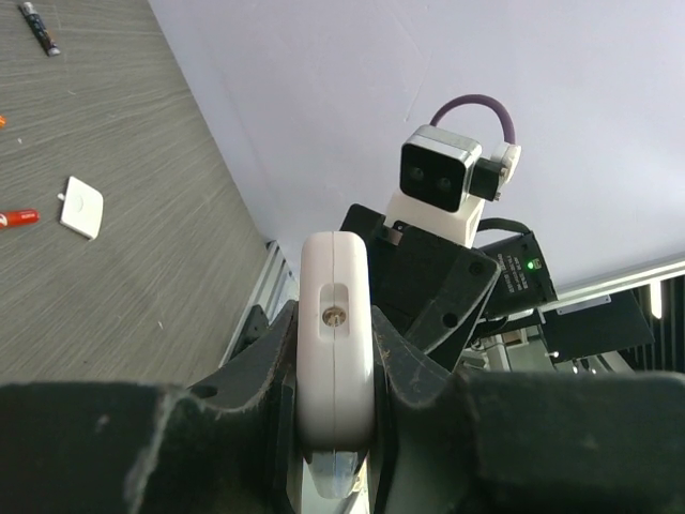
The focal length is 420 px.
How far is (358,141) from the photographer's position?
0.716 meters

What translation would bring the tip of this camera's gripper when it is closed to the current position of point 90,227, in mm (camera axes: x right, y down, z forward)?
(-212, -45, 205)

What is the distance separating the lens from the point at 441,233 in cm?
25.6

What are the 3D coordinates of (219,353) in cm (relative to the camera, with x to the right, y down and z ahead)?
(-14.8, 11.4, 50.4)

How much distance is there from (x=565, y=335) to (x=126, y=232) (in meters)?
0.955

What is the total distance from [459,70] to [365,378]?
2.242 feet

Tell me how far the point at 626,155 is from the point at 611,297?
385mm

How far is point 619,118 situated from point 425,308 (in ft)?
2.219

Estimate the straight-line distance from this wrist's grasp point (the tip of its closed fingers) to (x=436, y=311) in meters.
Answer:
0.088

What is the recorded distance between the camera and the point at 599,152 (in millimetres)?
716

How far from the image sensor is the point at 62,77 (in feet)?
1.255

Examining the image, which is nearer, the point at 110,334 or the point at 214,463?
the point at 214,463

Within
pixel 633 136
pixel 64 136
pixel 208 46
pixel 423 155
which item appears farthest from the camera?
pixel 633 136

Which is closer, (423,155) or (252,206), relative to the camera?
(423,155)

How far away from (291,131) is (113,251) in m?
0.407

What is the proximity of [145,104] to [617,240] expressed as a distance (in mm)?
826

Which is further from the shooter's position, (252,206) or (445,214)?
(252,206)

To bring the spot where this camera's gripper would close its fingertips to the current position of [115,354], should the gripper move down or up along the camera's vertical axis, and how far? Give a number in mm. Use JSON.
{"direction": "down", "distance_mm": 61}

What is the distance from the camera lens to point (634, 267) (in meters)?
0.817

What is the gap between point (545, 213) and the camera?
30.27 inches

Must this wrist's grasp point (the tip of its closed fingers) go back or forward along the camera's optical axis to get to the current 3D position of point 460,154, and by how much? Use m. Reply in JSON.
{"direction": "forward", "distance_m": 0.082}

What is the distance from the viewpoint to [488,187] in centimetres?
24.1

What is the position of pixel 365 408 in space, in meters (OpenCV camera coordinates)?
(0.005, 0.032, 0.091)

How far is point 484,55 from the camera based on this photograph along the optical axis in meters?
0.655

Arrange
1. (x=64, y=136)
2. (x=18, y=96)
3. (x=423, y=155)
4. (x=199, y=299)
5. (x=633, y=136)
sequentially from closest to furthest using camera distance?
(x=423, y=155), (x=18, y=96), (x=64, y=136), (x=199, y=299), (x=633, y=136)

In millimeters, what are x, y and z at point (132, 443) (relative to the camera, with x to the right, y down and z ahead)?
(-17, 15, 33)

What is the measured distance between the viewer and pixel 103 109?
1.399 feet
